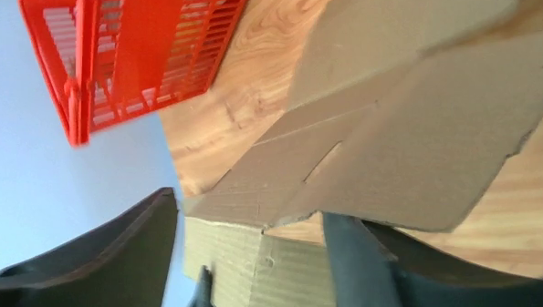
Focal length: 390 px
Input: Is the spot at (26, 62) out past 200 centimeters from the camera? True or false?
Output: false
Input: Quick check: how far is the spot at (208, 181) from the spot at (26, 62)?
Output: 49.0 centimeters
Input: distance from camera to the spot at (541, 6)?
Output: 27.7 centimeters
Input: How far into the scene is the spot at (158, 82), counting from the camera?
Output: 55.9 centimeters
